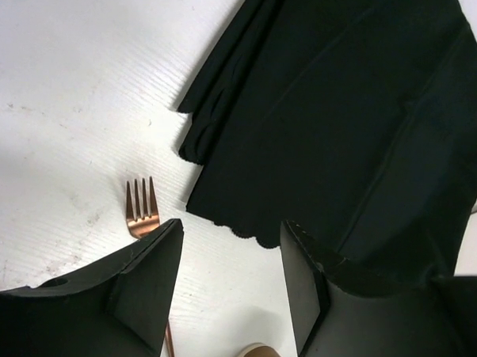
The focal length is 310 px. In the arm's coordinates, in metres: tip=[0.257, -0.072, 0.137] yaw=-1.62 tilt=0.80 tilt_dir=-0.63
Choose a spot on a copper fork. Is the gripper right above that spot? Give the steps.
Copper fork: at (143, 222)
Going straight down, the gripper lands at: (163, 174)
Error right in the picture ≈ -0.020 m
Error up in the picture ≈ -0.039 m
Picture right, in the arm's axes = (cos(yaw), sin(yaw)) = (cos(-1.62), sin(-1.62)) = (-0.049, -0.999)
Picture up, in the arm's axes = (-sin(yaw), cos(yaw)) = (0.999, -0.049)
Move = error right × picture right + error up × picture up = -0.020 × (-0.049, -0.999) + (-0.039) × (0.999, -0.049) = (-0.038, 0.022) m
Goal = tip + move = (0.257, -0.072) + (-0.038, 0.022) = (0.219, -0.050) m
Length of the move = √((-0.038)² + 0.022²) = 0.044 m
Lined up (within 0.02 m)? 0.044 ≥ 0.02, so no
